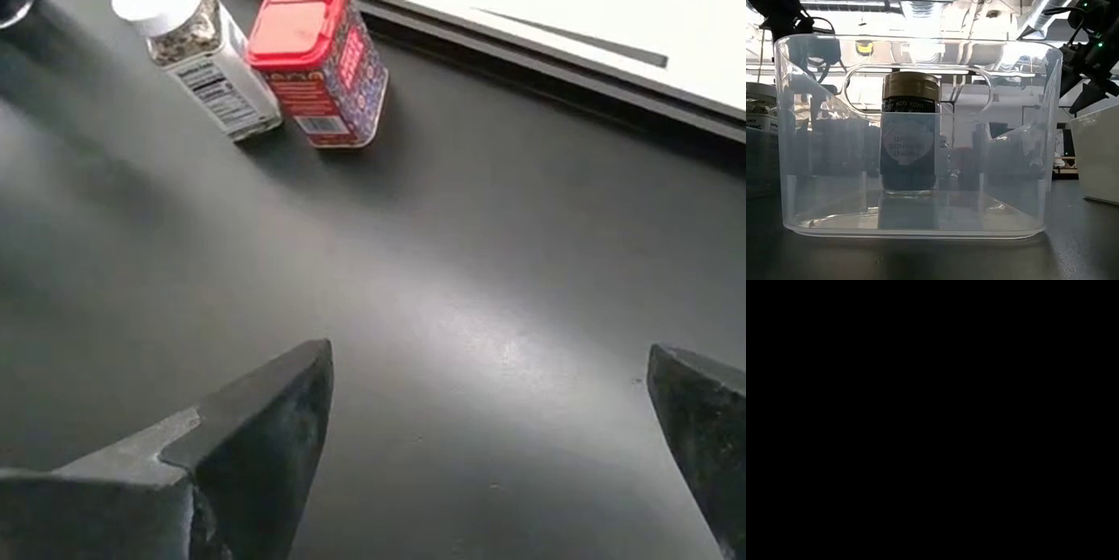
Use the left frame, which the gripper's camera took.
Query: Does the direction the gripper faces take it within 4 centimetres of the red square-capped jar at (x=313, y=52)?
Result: No
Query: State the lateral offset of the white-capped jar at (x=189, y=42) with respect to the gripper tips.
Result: Relative to the jaws, the side-to-side position of the white-capped jar at (x=189, y=42) is 15.7 centimetres left.
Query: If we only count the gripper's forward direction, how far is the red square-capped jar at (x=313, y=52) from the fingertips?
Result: The gripper's remaining advance to be level with the red square-capped jar at (x=313, y=52) is 20.2 centimetres.
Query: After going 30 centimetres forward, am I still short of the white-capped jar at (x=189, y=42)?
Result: No
